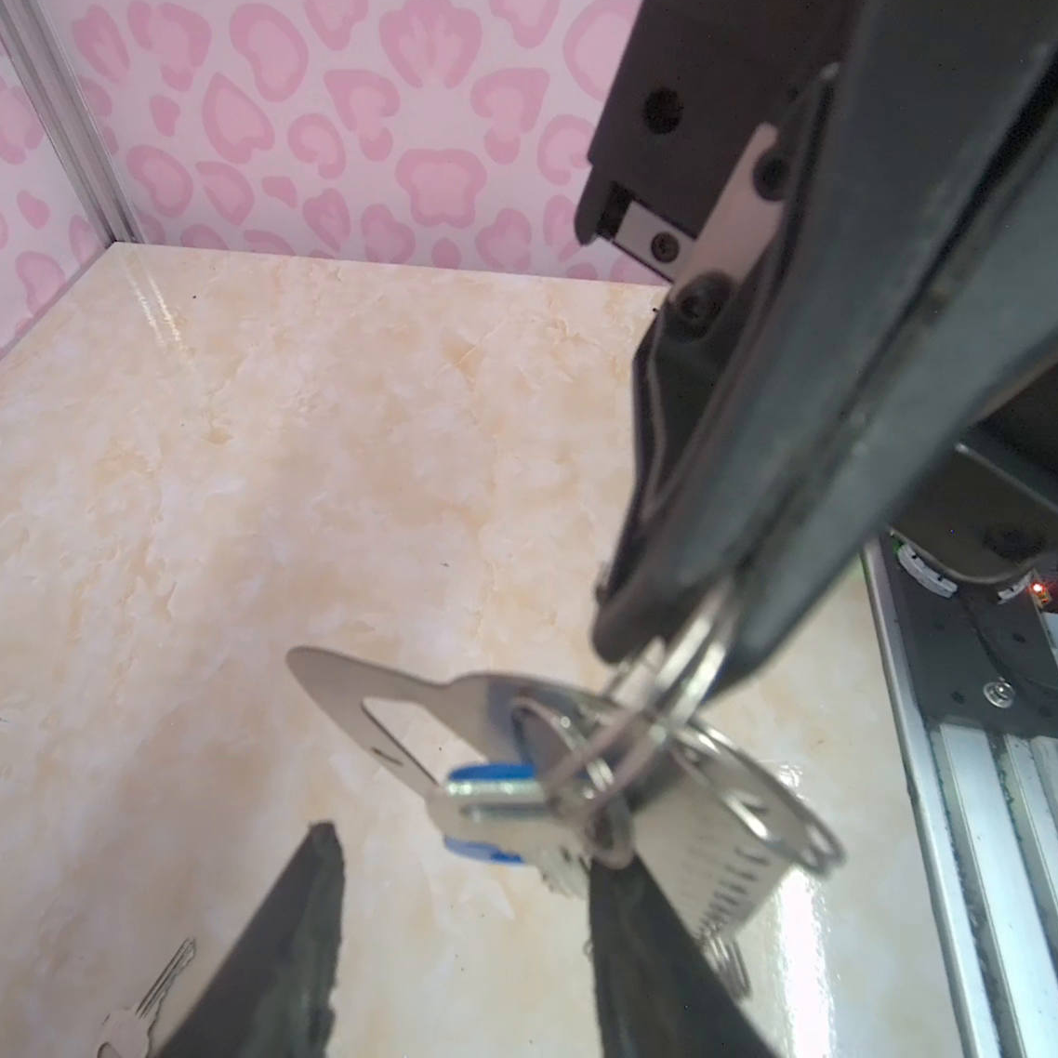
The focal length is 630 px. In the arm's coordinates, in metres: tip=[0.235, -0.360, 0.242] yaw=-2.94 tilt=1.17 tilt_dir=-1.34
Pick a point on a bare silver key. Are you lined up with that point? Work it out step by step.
Bare silver key: at (152, 1000)
Going straight down, the gripper lands at: (490, 998)
Error right in the image ≈ -0.151 m
Error up in the image ≈ 0.001 m
Image right, in the arm's axes = (cos(yaw), sin(yaw)) = (cos(-2.94), sin(-2.94)) = (-0.980, -0.200)
Image up, in the arm's axes = (-sin(yaw), cos(yaw)) = (0.200, -0.980)
Move = error right * image right + error up * image up = -0.151 * (-0.980, -0.200) + 0.001 * (0.200, -0.980) = (0.148, 0.029) m
Target = tip + move = (0.235, -0.360) + (0.148, 0.029) = (0.383, -0.331) m
Length of the move = sqrt(0.148^2 + 0.029^2) = 0.151 m
Lined up (within 0.02 m)? 0.151 >= 0.02, so no
